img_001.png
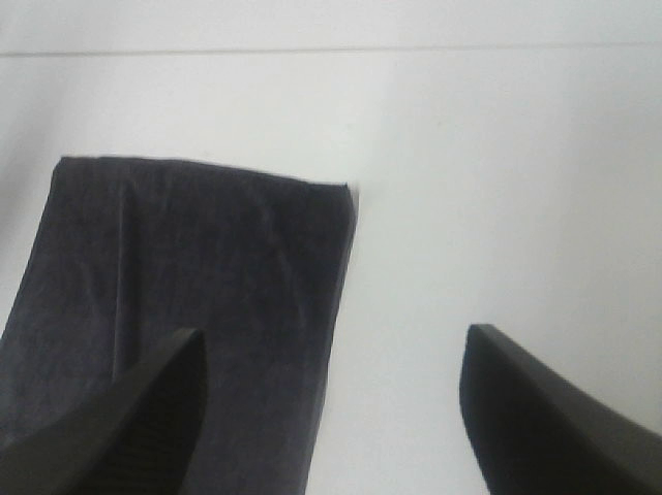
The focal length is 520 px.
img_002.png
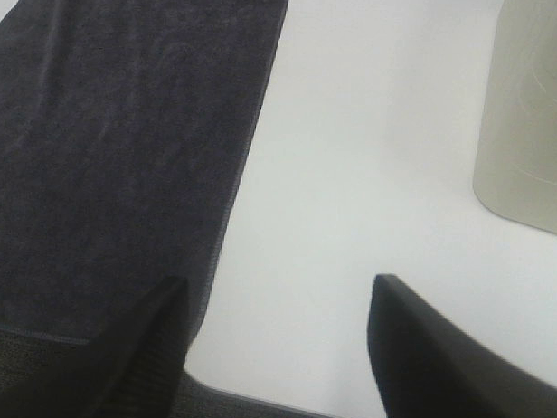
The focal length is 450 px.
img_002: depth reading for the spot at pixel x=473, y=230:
38.4 centimeters.
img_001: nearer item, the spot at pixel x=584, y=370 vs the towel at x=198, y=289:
The spot at pixel x=584, y=370.
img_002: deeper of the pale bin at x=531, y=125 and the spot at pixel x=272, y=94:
The spot at pixel x=272, y=94.
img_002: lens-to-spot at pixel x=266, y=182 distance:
40.1 centimeters.
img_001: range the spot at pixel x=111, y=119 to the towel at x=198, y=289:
22.0 centimeters.
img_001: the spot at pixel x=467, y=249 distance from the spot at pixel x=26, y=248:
40.7 centimeters.
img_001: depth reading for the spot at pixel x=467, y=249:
42.6 centimeters.
